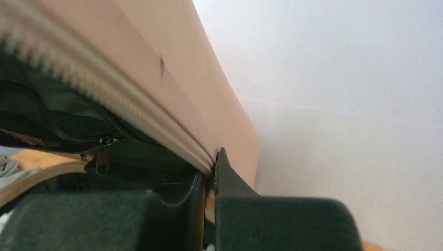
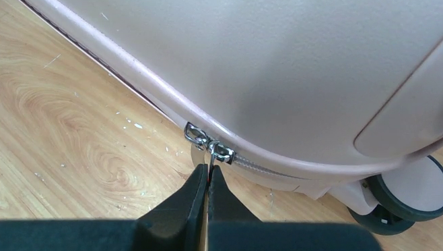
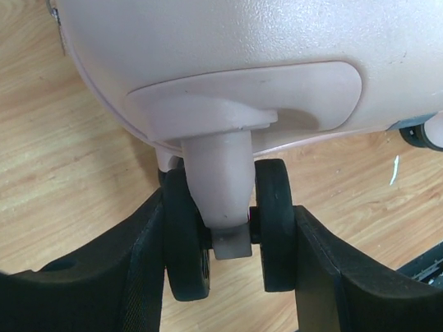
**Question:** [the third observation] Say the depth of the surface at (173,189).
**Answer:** 11.8 centimetres

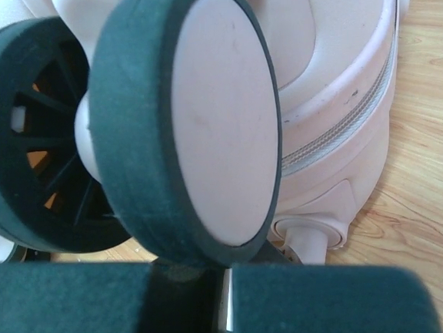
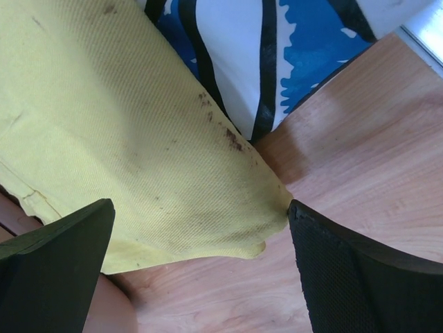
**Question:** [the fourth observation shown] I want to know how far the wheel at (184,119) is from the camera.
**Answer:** 6.0 centimetres

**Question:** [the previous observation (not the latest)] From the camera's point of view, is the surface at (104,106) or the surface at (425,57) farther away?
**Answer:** the surface at (425,57)

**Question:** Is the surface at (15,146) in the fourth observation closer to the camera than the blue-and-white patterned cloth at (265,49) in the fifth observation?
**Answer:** yes

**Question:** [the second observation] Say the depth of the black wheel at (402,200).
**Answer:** 16.9 centimetres

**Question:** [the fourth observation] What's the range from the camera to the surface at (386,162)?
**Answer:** 24.2 centimetres

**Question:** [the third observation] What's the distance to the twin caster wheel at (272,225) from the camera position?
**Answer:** 11.3 centimetres

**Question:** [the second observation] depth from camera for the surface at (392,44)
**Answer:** 7.4 centimetres

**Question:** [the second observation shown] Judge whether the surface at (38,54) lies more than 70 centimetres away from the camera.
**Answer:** no

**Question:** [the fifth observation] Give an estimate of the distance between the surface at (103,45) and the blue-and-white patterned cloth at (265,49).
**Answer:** 6.2 centimetres

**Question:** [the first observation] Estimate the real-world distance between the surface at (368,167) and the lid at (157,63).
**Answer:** 34.0 centimetres

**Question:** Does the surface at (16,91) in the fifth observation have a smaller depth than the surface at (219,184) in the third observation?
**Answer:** no

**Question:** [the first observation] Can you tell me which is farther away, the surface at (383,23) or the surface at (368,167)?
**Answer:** the surface at (368,167)

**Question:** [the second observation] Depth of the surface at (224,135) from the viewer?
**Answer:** 12.2 centimetres

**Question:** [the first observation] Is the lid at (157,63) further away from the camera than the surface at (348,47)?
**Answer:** no

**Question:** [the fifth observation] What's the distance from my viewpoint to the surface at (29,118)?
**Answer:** 17.1 centimetres

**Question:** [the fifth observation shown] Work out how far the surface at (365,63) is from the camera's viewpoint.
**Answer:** 12.2 centimetres

